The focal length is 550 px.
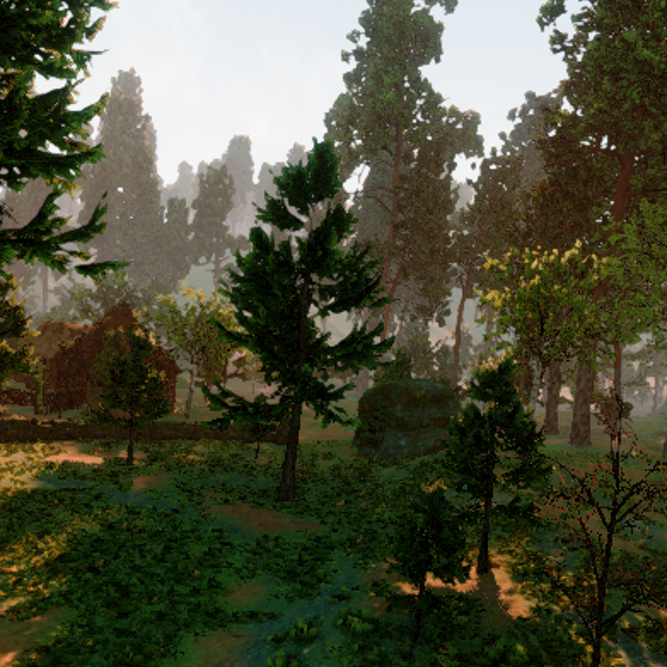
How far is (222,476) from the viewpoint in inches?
955

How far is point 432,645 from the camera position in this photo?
36.4 feet

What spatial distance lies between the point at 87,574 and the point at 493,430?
1219 cm

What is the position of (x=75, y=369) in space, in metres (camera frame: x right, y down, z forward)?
(-18.86, 2.82, 39.57)

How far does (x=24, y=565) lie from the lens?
571 inches

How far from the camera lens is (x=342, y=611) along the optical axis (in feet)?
41.0

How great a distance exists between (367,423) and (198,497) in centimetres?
1433

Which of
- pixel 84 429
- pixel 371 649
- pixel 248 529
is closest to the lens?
pixel 371 649

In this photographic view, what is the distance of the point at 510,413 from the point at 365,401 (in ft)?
66.3

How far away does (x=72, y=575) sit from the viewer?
47.5ft

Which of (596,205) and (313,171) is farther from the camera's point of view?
(596,205)

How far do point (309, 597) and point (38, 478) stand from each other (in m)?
12.8

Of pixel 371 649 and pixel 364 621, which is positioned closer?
pixel 371 649

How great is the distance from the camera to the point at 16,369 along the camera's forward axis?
21.8 metres

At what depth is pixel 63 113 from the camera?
13995mm

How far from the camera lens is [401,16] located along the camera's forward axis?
66560 mm

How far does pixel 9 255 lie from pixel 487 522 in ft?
43.9

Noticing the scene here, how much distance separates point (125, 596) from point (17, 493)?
732cm

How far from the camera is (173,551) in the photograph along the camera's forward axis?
16.8 m

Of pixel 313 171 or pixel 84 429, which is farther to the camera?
pixel 84 429

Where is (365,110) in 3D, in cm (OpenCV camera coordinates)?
(397, -2727, 7284)

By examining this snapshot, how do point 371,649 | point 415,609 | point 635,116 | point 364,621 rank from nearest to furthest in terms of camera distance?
point 371,649, point 364,621, point 415,609, point 635,116

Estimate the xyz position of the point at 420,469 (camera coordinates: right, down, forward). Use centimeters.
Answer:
(421, 673, 2590)
